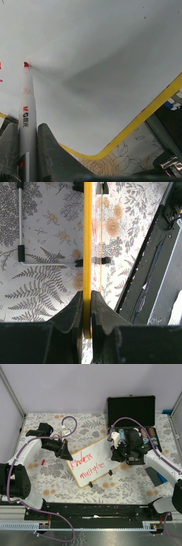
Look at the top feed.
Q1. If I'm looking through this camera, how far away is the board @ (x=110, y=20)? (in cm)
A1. 14.3

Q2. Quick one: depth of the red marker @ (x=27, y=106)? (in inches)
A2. 5.4

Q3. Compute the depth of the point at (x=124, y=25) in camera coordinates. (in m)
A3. 0.143

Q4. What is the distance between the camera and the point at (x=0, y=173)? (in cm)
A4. 7.4

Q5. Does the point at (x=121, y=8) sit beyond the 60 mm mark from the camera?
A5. Yes.

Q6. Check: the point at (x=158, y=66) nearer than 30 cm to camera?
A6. Yes.

